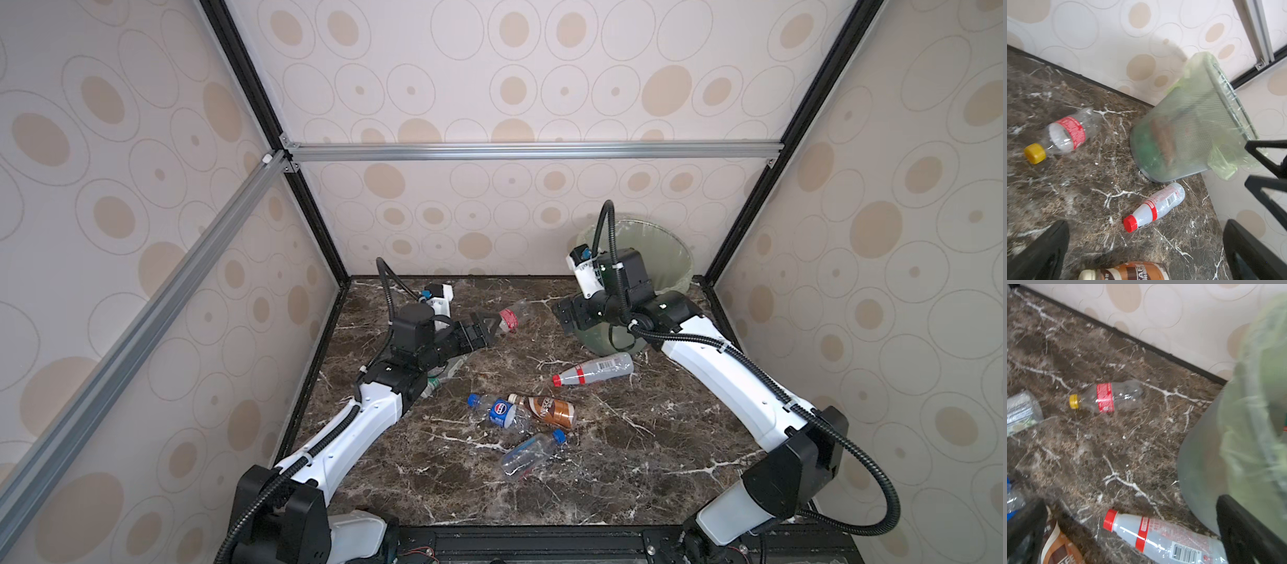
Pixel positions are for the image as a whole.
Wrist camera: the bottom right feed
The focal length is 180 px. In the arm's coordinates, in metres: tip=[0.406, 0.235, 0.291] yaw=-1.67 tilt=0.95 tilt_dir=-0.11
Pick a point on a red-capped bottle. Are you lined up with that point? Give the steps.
Red-capped bottle: pixel (1166, 538)
Going straight down, the gripper lands at: (1126, 504)
Offset right in the picture ≈ 0.063 m
Offset up in the picture ≈ -0.044 m
Picture right, in the arm's axes = (cos(yaw), sin(yaw)) = (cos(-1.67), sin(-1.67)) = (-0.099, -0.995)
Picture up, in the arm's axes = (-sin(yaw), cos(yaw)) = (0.995, -0.099)
Move = offset right * picture right + offset up * picture up = 0.063 * (-0.099, -0.995) + (-0.044) * (0.995, -0.099) = (-0.050, -0.058) m
New position = tip + move = (0.406, 0.235) + (-0.050, -0.058) = (0.356, 0.177) m
Length of the move = sqrt((-0.050)^2 + (-0.058)^2) = 0.077 m
Lined up (within 0.02 m)? 0.077 >= 0.02, so no
